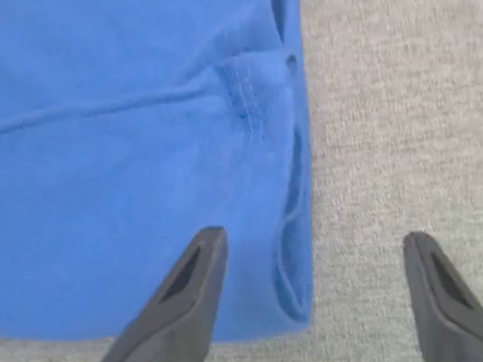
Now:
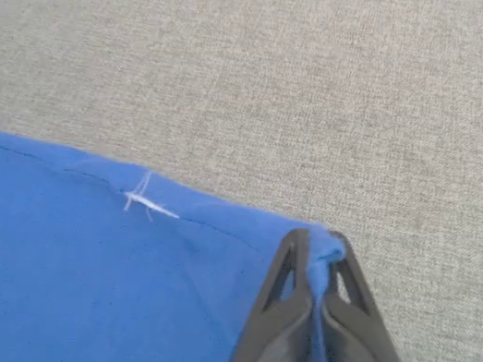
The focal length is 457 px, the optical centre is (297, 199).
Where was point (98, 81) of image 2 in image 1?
out of view
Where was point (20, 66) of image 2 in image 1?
out of view
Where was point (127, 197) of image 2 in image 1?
out of view
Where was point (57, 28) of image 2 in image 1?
out of view
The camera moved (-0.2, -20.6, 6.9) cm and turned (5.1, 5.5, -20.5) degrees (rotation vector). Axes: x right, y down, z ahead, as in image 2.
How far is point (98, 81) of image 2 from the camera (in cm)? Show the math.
Same point in image 1: out of view, so can't triangulate
Depth by eye ≈ 19.6 cm
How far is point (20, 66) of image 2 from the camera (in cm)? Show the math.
Same point in image 1: out of view, so can't triangulate
Depth by eye ≈ 20.0 cm
